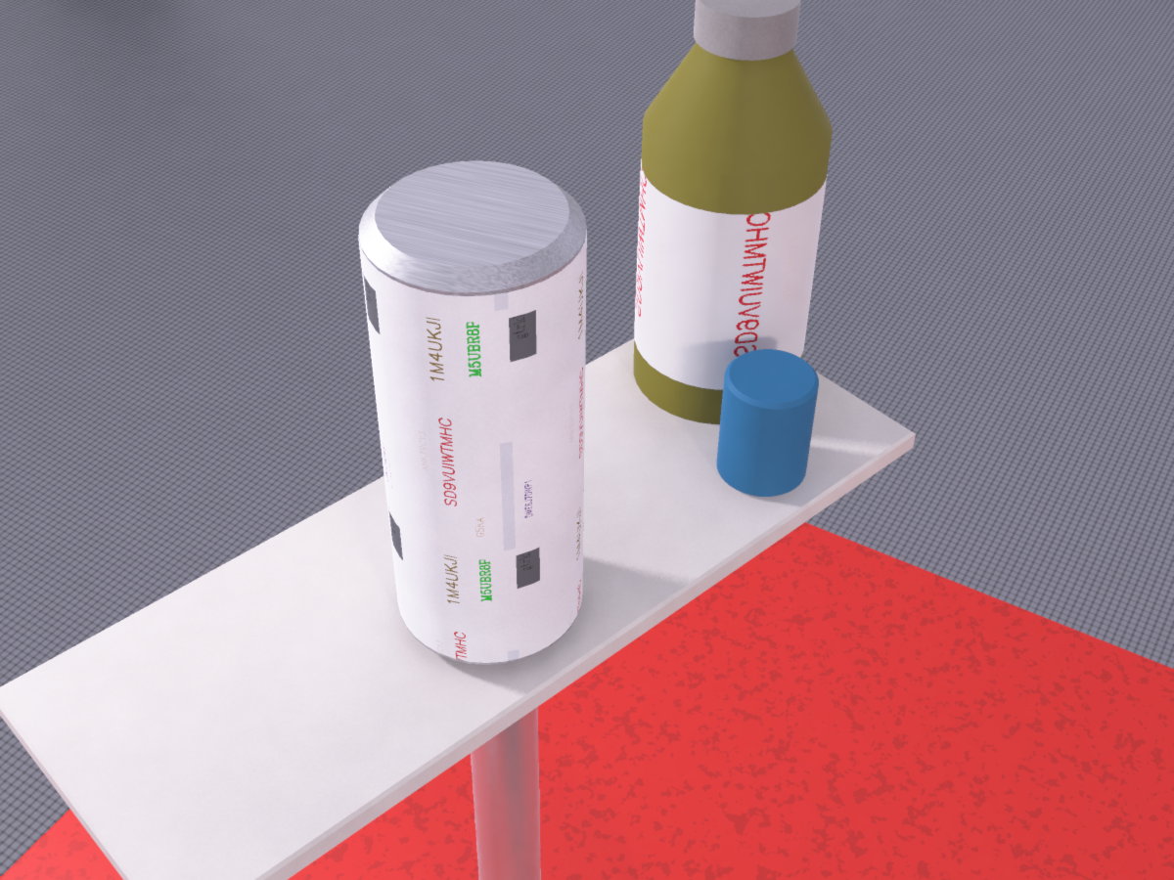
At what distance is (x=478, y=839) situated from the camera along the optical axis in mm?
542

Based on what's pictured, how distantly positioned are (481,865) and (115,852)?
0.205m

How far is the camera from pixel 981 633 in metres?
0.777

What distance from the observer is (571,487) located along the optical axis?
0.387 m

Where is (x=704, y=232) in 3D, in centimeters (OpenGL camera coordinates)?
(3.5, 6.2, -44.7)

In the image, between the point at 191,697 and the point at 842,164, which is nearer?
the point at 191,697

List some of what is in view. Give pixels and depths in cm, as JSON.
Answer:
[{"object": "cylinder", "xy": [766, 421], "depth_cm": 44.7}]

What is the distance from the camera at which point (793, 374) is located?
0.454 metres

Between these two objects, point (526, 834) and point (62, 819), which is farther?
point (62, 819)

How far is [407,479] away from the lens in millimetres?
375

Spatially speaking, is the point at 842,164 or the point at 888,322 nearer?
the point at 888,322

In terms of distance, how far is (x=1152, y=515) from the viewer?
72.16 inches

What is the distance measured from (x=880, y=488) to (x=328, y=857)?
1.293 meters

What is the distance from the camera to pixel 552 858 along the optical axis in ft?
2.209

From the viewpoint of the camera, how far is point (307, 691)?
409 millimetres

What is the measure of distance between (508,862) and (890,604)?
0.320m

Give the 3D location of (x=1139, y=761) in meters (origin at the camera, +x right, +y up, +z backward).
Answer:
(0.265, -0.154, -0.717)

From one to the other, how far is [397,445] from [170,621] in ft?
0.347
